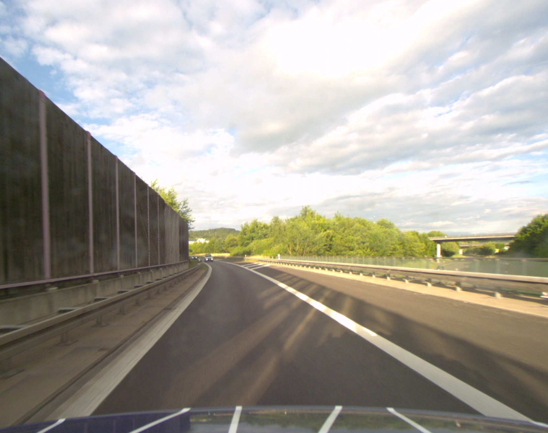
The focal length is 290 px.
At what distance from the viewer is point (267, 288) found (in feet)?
42.5

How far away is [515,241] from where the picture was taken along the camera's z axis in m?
87.4

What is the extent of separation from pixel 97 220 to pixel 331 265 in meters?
14.8

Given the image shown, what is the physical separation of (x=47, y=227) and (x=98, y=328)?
95.7 inches

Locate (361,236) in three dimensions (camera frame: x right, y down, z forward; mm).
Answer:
(16915, 4359, 61341)

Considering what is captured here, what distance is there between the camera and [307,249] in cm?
3898

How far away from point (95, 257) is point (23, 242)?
2.88 m

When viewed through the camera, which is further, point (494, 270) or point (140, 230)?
point (140, 230)

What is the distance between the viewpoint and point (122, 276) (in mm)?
9828

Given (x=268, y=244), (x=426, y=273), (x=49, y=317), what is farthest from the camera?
(x=268, y=244)

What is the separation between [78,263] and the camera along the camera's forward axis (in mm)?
6913

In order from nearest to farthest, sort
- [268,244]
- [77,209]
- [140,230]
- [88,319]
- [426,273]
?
1. [88,319]
2. [77,209]
3. [426,273]
4. [140,230]
5. [268,244]

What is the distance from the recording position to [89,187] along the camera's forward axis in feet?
25.7

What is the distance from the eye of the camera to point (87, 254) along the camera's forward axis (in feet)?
24.2

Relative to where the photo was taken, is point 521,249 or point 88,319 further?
point 521,249

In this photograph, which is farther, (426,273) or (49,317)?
(426,273)

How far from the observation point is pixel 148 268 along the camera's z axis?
13.1 metres

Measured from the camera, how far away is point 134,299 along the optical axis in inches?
282

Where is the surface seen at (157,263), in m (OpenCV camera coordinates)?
(-6.25, 2.50, 14.85)

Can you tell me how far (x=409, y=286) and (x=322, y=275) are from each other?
685 centimetres

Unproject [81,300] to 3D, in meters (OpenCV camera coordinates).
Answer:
(-4.83, 2.07, 6.66)

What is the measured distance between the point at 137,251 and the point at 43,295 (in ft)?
20.8

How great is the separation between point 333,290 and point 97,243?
8.67 meters
